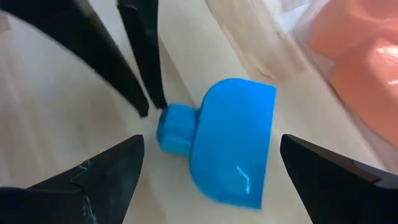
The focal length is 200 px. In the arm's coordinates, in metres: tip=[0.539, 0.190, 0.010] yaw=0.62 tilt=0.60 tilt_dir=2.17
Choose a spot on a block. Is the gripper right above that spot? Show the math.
Block: at (233, 149)
Where the gripper would land: (217, 144)
Offset right in the picture ≈ 0.006 m
Offset up in the picture ≈ -0.004 m
Picture right, in the arm's axes = (cos(yaw), sin(yaw)) = (cos(0.62), sin(0.62)) = (0.814, 0.581)
Picture up, in the arm's axes = (-sin(yaw), cos(yaw)) = (-0.581, 0.814)
Move = offset right × picture right + offset up × picture up = 0.006 × (0.814, 0.581) + (-0.004) × (-0.581, 0.814) = (0.007, 0.000) m
New position = tip + move = (0.539, 0.190) + (0.007, 0.000) = (0.546, 0.190) m
Distance to move = √(0.007² + 0.000²) = 0.007 m
Lined up (within 0.02 m)? 0.007 < 0.02, so yes
